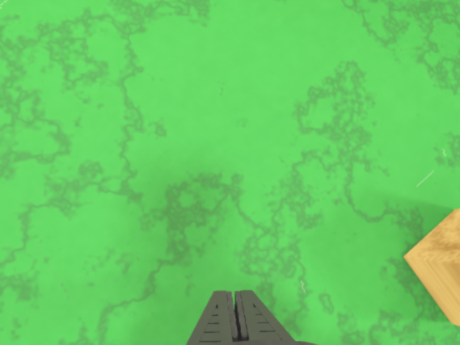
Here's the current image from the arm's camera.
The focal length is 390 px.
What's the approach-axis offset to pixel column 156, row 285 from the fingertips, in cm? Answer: 1.4
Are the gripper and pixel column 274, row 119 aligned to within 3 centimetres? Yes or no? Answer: No.
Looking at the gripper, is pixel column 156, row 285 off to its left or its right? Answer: left
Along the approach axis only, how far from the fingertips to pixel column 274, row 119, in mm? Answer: 45
